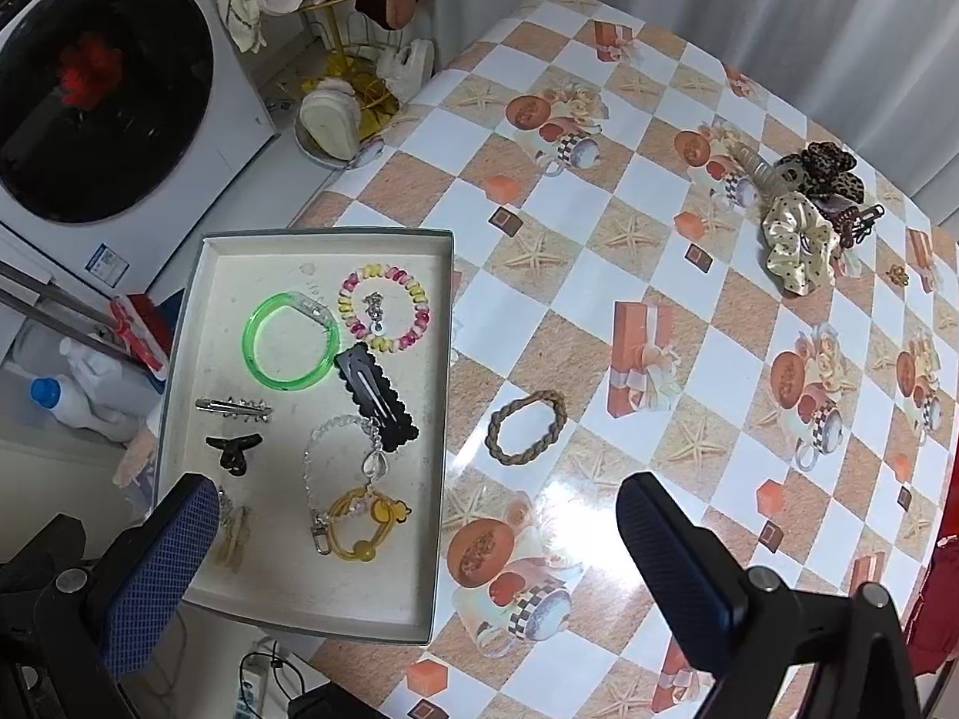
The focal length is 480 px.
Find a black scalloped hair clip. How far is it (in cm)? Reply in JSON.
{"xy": [371, 389], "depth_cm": 33.6}
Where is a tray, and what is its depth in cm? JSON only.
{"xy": [281, 584], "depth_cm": 30.5}
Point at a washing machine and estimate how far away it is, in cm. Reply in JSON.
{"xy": [97, 98], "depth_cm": 60.2}
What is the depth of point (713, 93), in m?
0.42
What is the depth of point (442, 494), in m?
0.30
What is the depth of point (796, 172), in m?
0.35
